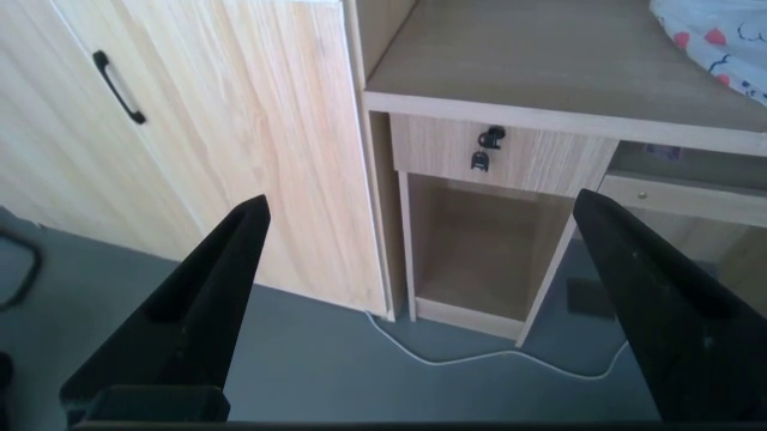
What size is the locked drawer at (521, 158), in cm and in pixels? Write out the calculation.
Real size ~ 28.8 cm
Edge pixels: (394, 143), (605, 169)
Size in the image = sqrt((605 - 394)**2 + (169 - 143)**2) = 213 px
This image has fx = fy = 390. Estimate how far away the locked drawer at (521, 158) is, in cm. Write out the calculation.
Distance = focal length * real size / size in the image = 390 * 28.8 / 213 = 52.7 cm
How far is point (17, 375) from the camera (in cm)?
93.3
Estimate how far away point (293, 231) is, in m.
0.789
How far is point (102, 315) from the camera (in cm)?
102.0
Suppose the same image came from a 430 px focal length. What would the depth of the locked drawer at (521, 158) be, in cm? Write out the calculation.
Distance = focal length * real size / size in the image = 430 * 28.8 / 213 = 58.1 cm
